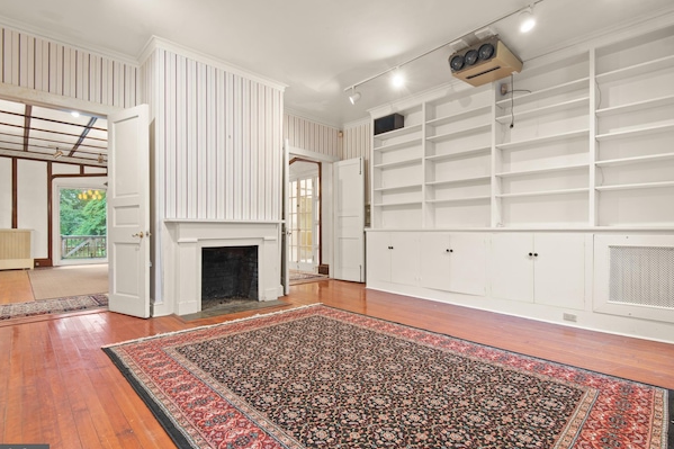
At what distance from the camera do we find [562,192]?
3.73 m

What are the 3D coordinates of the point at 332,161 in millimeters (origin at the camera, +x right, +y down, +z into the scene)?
(-88, -1181, 6428)

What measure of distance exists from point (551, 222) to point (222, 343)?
12.1 ft

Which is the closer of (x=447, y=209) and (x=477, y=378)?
(x=477, y=378)

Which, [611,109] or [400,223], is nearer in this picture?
[611,109]

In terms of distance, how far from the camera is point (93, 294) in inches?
191

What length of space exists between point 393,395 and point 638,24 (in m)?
4.04

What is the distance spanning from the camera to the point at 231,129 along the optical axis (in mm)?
4288

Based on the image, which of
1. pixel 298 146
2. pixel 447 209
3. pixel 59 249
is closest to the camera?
pixel 447 209

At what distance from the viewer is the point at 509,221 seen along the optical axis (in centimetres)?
422

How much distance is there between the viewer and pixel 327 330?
3115mm

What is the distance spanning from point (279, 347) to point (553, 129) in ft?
12.4

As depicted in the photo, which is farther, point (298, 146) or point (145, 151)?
point (298, 146)

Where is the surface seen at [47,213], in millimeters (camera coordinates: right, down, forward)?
(-7542, -290, 8781)

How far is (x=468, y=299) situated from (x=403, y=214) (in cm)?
177

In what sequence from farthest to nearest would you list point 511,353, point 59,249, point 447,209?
point 59,249 > point 447,209 > point 511,353

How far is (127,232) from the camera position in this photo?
3.63 metres

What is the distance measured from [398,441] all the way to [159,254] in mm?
3200

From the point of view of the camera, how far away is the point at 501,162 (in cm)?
424

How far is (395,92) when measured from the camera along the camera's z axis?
5115 millimetres

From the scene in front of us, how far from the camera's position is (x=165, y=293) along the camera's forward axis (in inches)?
145

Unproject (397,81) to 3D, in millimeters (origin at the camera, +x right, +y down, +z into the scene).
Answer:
(794, -1870, 4511)

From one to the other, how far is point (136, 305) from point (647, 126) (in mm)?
5345
